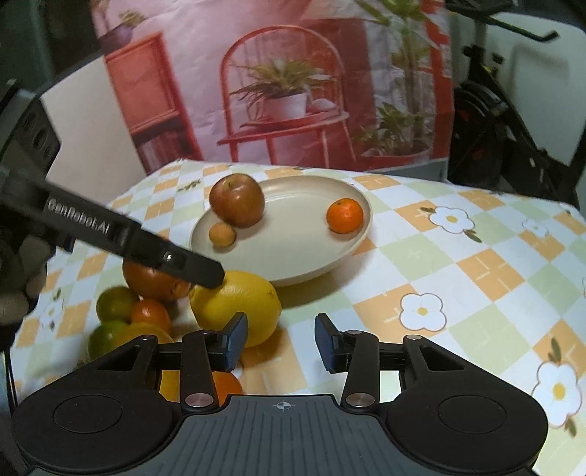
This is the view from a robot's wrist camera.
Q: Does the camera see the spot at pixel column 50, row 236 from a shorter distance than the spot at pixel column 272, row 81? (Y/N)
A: Y.
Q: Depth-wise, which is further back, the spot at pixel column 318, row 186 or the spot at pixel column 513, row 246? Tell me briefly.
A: The spot at pixel column 318, row 186 sits farther back.
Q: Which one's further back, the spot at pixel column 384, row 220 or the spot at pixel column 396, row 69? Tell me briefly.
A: The farther one is the spot at pixel column 396, row 69.
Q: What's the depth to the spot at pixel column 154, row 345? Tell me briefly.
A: The spot at pixel column 154, row 345 sits about 3.3 inches away.
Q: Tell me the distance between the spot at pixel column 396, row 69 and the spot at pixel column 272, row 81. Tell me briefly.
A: The distance is about 18.3 inches.
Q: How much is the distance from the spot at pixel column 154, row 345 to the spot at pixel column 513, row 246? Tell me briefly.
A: My estimate is 12.7 inches.
